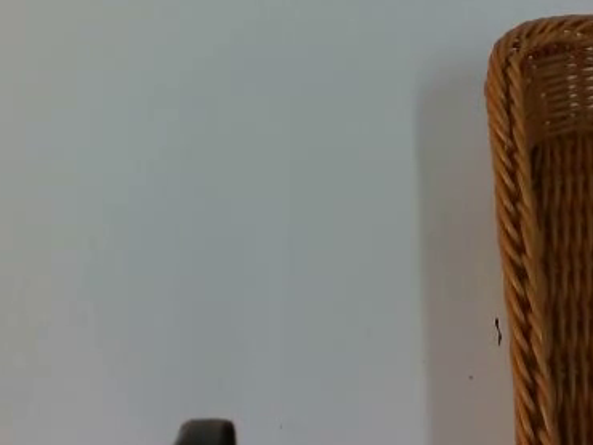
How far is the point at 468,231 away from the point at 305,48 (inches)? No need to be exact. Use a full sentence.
The direct distance between the point at 468,231 and the point at 305,48 works out to 5 inches.

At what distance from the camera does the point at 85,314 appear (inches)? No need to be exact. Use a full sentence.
Looking through the camera, the point at 85,314 is about 18 inches away.

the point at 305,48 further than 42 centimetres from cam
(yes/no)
yes

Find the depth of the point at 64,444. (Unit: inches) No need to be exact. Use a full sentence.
From the viewpoint of this photo, the point at 64,444 is 17 inches away.

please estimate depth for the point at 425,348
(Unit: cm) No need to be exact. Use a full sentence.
Relative to the camera, the point at 425,348 sits at a depth of 45 centimetres.

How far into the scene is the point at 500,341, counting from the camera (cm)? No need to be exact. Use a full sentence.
The distance from the camera to the point at 500,341 is 45 centimetres.

